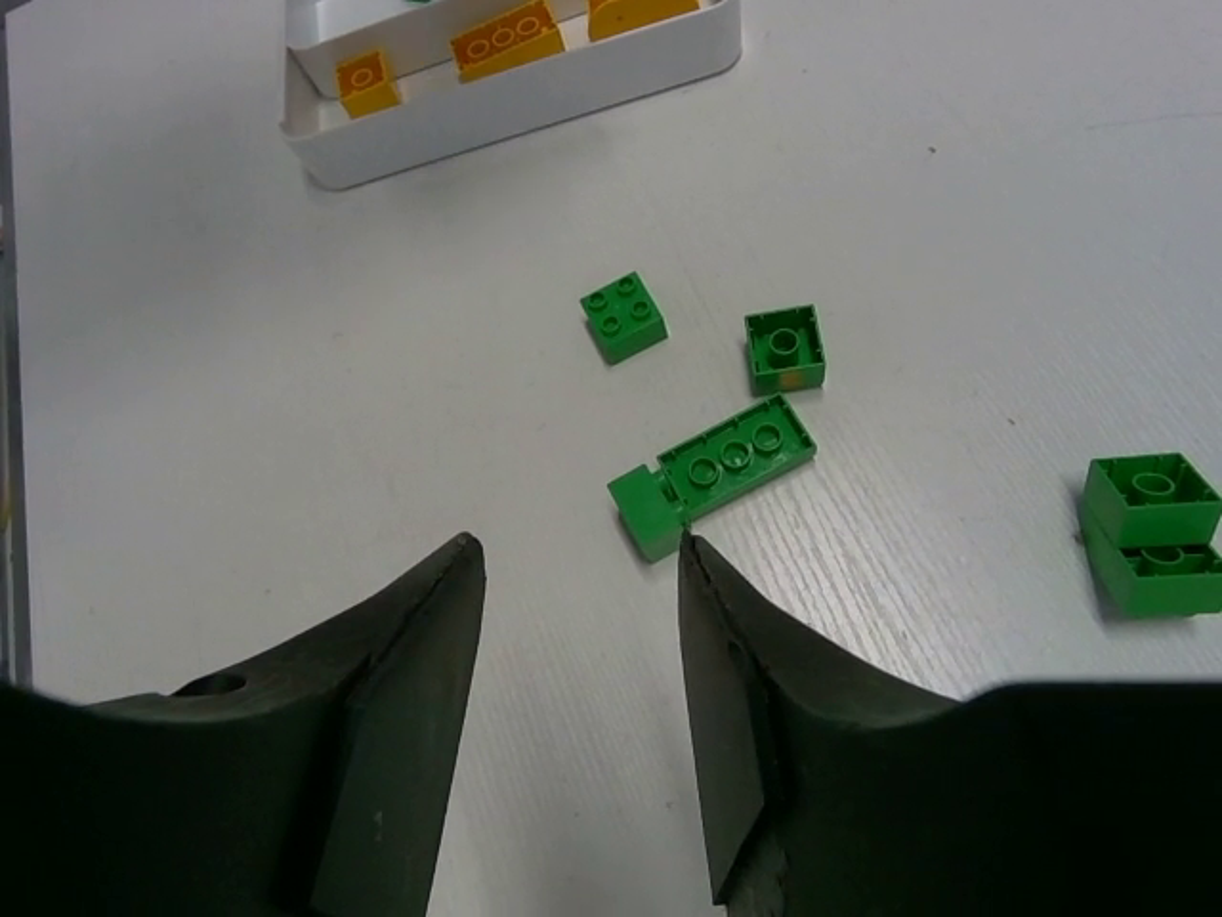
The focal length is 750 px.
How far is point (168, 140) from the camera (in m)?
0.51
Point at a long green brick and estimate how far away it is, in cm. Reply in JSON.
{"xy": [760, 444], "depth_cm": 33.6}
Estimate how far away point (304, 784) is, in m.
0.06
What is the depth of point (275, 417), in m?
0.41
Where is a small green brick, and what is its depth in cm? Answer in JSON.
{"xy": [621, 310], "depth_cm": 36.2}
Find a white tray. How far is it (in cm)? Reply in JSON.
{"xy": [447, 115], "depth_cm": 41.9}
